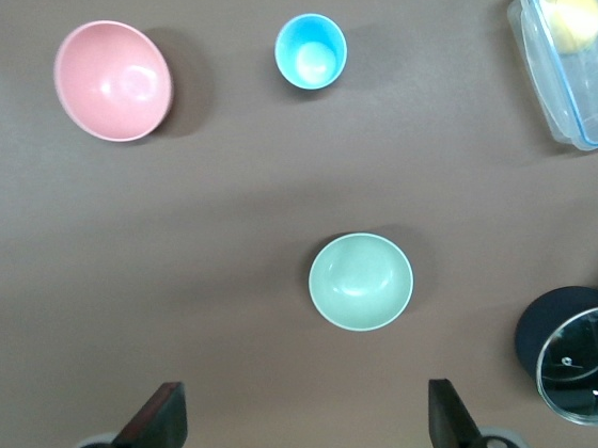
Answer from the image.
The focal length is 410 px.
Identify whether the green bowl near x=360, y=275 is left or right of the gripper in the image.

right

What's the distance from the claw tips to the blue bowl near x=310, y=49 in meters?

0.450 m

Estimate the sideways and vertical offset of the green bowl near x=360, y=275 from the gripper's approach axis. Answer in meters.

right 0.049 m, down 0.046 m

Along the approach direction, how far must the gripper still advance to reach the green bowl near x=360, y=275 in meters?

0.419 m

